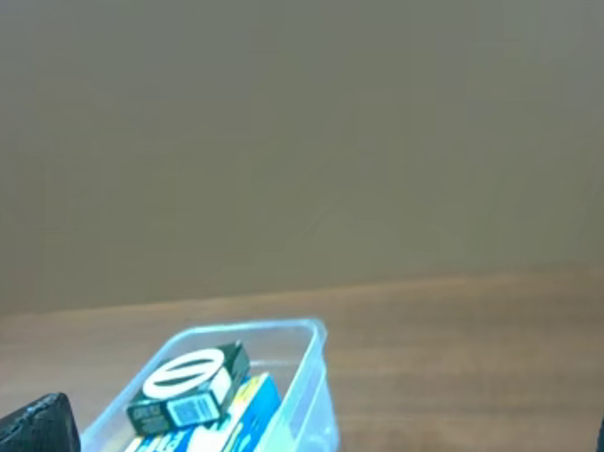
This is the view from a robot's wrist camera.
Question: What would you say the width of the Hansaplast box located at x=184, y=395 is? Round it. Answer in a sentence.
Answer: It's about 8 cm across.

